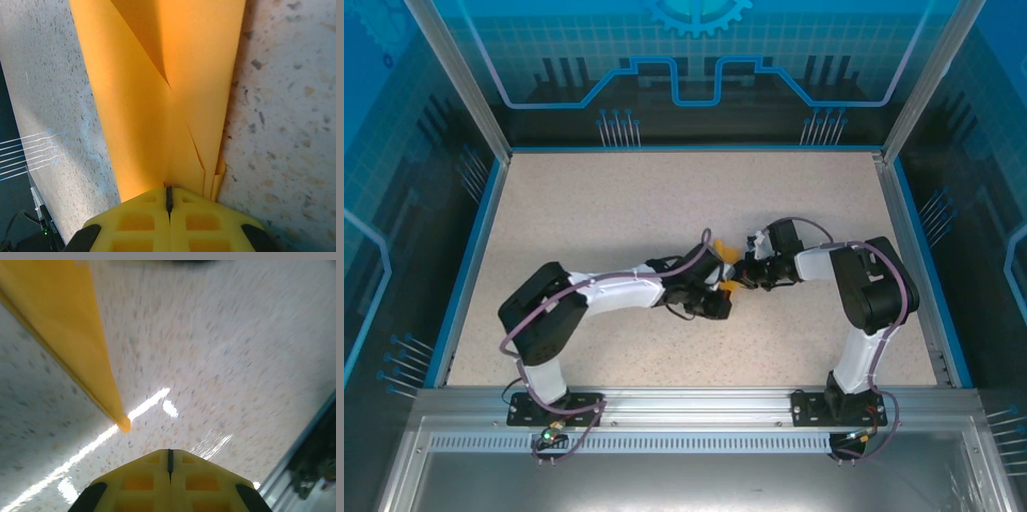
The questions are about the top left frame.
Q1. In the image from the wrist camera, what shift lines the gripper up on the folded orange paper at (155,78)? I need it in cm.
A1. Correction is 0.6 cm left and 4.8 cm up.

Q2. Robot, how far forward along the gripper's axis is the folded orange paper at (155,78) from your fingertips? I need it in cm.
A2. Looks like 1.1 cm.

